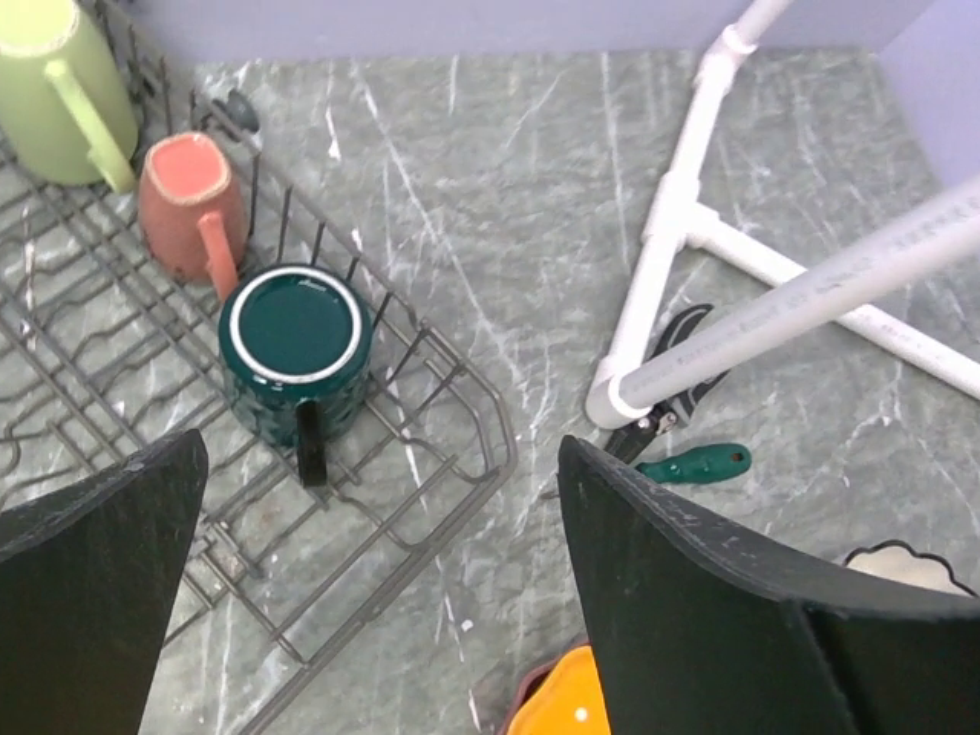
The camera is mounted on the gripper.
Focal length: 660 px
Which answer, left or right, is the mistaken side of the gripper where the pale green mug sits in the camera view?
right
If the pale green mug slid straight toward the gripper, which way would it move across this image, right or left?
right
